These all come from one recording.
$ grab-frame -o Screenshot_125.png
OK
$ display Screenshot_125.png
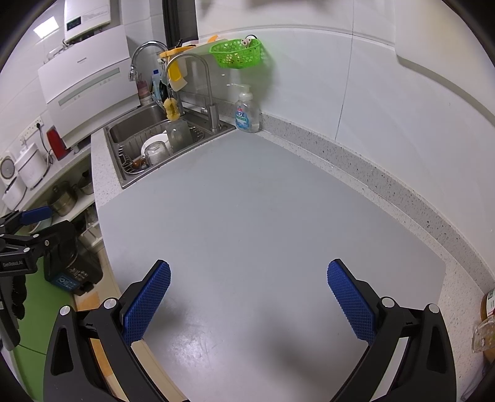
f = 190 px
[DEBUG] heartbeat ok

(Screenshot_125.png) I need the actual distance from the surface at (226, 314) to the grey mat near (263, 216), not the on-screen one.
7.2 inches

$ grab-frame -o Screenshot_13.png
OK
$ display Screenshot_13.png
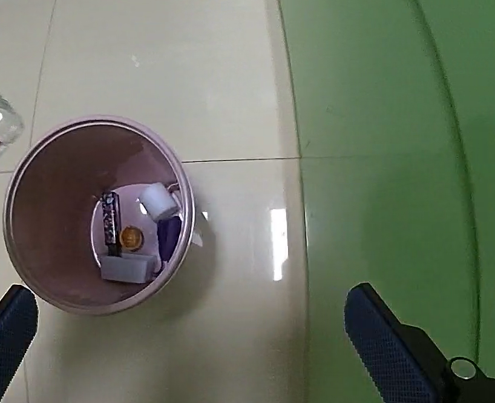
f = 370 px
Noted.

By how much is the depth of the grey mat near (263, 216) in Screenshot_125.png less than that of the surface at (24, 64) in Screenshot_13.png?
9.6 inches

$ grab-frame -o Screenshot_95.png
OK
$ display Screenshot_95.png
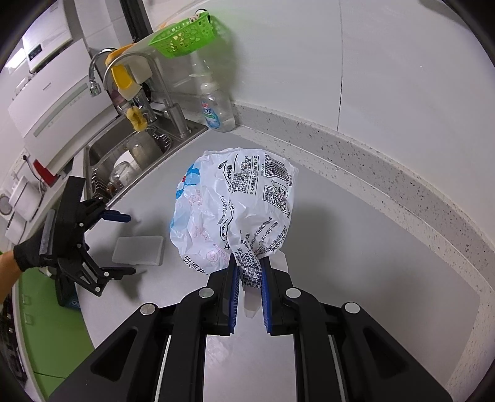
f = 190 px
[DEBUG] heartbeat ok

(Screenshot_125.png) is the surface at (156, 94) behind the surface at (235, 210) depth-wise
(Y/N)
Y

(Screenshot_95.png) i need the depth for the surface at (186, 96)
20.2 inches

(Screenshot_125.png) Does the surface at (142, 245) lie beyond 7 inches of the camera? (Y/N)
Y

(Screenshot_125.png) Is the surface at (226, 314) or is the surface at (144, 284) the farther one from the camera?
The surface at (226, 314)

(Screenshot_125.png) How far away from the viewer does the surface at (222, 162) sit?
18.2 inches

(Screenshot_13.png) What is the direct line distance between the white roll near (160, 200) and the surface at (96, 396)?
13.2 inches

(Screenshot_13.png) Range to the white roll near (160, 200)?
20.7 inches

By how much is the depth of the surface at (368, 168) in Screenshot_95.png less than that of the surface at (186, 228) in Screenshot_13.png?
4.1 inches

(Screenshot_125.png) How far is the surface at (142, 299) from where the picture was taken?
2.7 inches

